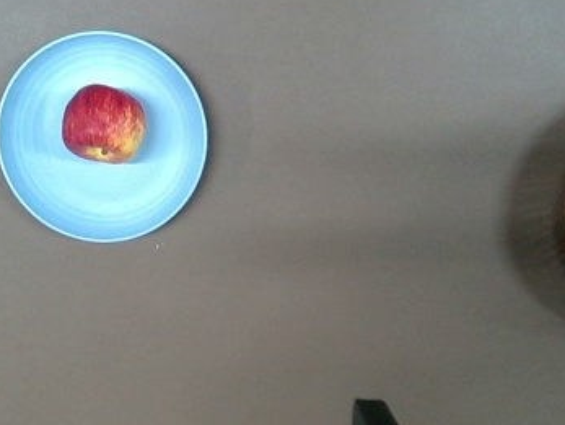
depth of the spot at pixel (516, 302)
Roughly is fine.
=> Around 27 in.
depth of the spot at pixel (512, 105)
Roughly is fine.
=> Around 25 in.
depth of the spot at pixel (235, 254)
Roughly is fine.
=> Around 25 in.
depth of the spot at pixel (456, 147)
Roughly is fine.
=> Around 25 in.
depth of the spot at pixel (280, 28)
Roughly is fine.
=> Around 24 in.
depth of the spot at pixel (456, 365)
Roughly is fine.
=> Around 27 in.
